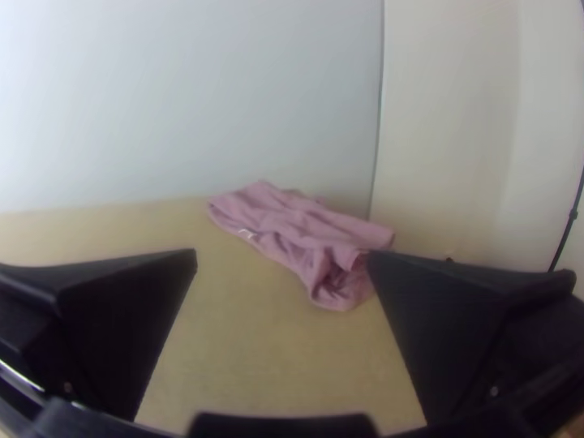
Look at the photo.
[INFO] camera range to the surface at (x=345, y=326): 26.2 cm
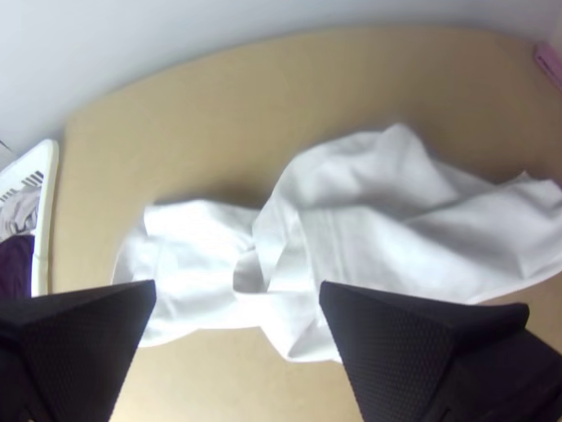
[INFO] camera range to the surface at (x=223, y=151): 33.1 cm
